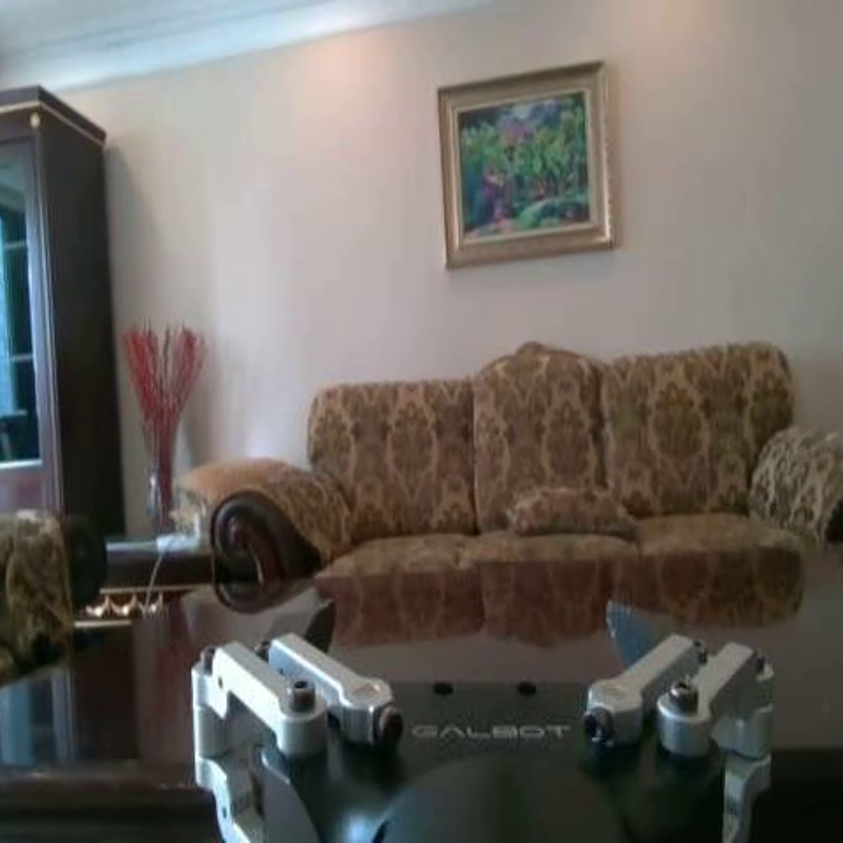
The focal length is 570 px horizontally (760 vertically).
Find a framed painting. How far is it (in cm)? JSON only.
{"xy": [525, 139], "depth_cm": 271.1}
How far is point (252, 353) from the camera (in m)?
2.915
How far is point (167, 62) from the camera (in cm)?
297.3
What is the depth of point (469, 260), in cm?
274.7
